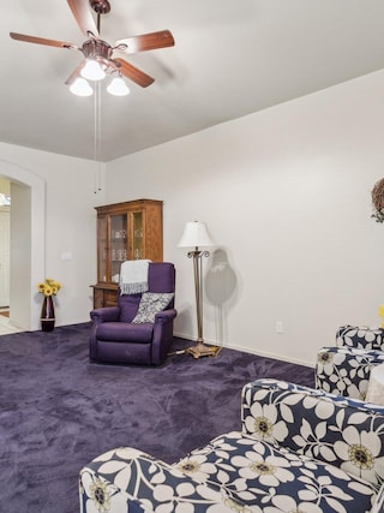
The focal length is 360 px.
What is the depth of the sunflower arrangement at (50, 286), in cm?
516.4
